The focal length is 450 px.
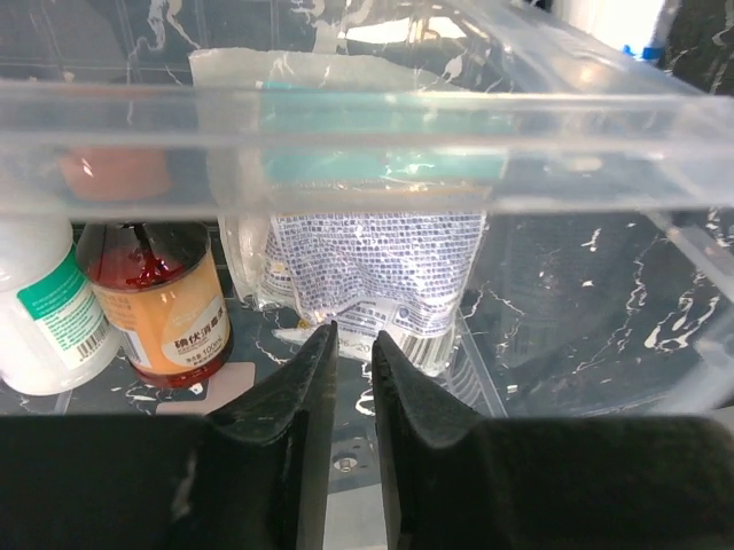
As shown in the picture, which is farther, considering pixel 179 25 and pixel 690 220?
pixel 690 220

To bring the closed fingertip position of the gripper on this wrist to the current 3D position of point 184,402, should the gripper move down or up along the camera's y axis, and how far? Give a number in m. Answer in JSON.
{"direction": "down", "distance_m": 0.032}

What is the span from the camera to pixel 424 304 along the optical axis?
0.511 feet

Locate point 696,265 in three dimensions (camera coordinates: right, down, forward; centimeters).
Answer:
(19.6, -0.8, 25.8)

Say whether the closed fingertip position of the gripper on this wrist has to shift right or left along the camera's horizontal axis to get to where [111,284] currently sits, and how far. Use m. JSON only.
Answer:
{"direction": "left", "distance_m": 0.079}

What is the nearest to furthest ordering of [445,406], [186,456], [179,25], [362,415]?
[186,456]
[445,406]
[179,25]
[362,415]

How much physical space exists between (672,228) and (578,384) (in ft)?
0.494

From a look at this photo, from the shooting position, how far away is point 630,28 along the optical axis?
127 mm

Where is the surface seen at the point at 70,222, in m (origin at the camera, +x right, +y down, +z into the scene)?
(-0.103, -0.020, 0.160)

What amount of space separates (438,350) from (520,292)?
10.3 centimetres

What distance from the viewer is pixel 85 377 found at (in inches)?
7.00

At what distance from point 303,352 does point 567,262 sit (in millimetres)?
177

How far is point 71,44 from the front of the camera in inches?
5.29

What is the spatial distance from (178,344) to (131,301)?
27 mm

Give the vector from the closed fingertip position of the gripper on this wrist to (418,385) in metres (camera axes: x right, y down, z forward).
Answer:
(0.014, 0.003, -0.056)

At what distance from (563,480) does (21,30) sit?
0.174 meters

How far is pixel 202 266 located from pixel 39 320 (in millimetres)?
57

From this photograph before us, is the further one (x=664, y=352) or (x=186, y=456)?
(x=664, y=352)

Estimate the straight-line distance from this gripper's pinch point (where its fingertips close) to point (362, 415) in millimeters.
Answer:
190

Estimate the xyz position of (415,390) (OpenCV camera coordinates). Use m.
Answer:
(0.011, 0.023, 0.091)

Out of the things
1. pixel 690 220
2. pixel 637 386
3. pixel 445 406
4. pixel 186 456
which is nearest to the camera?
pixel 186 456

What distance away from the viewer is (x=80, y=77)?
5.55 inches

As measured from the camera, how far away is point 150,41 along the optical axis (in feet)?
0.450

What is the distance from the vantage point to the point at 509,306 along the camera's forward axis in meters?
0.258

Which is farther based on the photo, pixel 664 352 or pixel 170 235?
pixel 664 352

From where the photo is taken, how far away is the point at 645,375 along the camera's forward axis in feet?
1.136

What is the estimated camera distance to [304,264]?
15.6 centimetres
